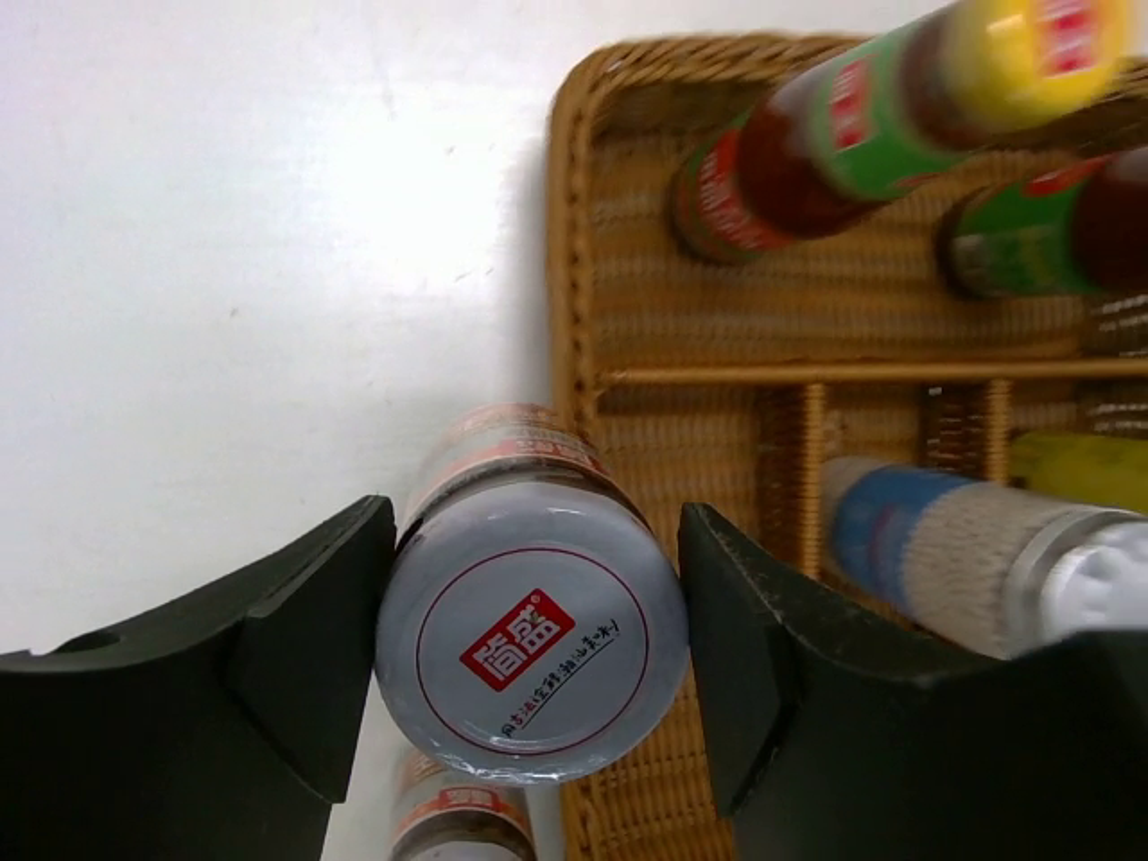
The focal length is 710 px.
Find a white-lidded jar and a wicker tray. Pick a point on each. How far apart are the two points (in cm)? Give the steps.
White-lidded jar: pixel (531, 655), depth ≈ 13.2 cm
Wicker tray: pixel (714, 381), depth ≈ 27.2 cm
Gap across the image ≈ 9.0 cm
Depth gap = 27.2 - 13.2 = 14.0 cm
Total distance = sqrt(gap across the image^2 + depth gap^2) = sqrt(9.0^2 + 14.0^2) = 16.6 cm
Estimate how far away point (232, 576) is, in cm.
10.0
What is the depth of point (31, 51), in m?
0.280
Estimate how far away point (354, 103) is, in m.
0.300
